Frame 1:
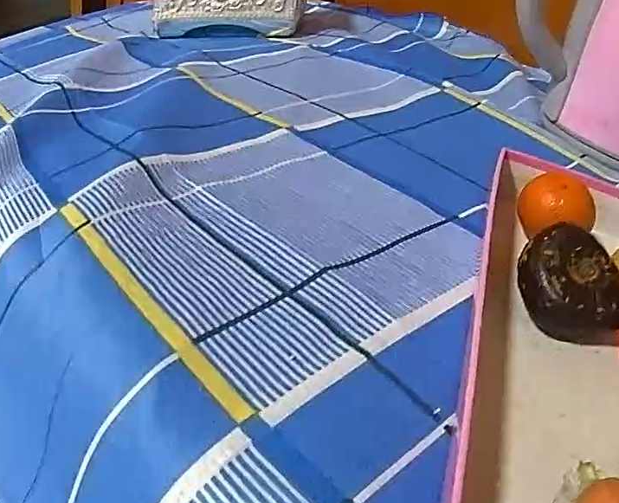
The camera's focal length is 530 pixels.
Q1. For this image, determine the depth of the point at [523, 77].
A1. About 50.2 cm.

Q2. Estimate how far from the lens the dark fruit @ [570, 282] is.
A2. About 18.8 cm.

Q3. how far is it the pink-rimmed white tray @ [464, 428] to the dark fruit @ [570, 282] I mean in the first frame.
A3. About 9.7 cm.

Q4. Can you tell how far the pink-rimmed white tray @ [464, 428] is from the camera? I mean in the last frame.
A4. About 12.1 cm.

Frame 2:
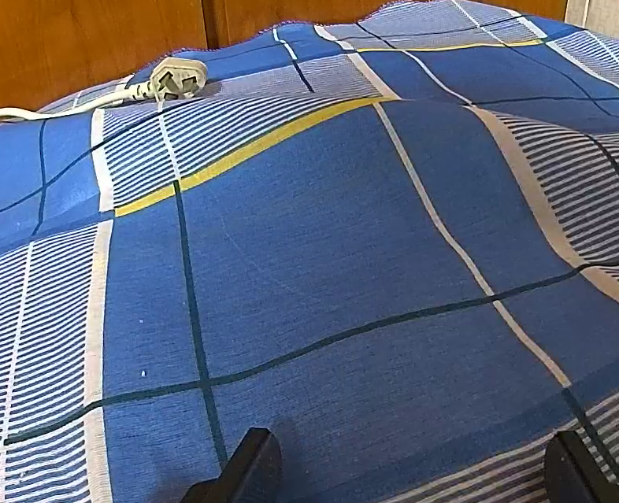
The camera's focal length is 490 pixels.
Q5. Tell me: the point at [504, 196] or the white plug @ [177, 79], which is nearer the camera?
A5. The point at [504, 196].

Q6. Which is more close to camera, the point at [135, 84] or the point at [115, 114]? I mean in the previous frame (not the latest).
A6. The point at [115, 114].

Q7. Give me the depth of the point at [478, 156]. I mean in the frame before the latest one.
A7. About 34.0 cm.

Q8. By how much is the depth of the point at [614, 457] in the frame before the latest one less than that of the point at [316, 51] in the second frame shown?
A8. 19.6 cm.

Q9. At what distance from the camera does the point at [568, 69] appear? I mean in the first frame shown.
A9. About 36.1 cm.

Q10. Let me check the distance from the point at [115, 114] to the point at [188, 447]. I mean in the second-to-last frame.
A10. About 28.2 cm.

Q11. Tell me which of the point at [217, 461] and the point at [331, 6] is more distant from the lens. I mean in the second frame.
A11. The point at [331, 6].

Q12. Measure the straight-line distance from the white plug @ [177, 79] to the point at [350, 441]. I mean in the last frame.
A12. About 25.4 cm.

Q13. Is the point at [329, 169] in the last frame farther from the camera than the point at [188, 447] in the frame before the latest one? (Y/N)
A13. Y.

